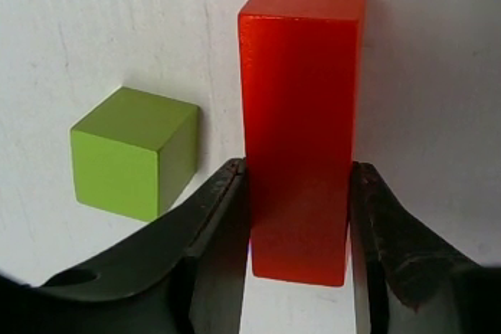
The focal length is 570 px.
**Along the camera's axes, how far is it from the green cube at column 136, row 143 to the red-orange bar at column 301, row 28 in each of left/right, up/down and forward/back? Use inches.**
1.7 to the right, 1.0 up and 1.1 back

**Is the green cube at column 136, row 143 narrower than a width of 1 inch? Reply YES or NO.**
NO

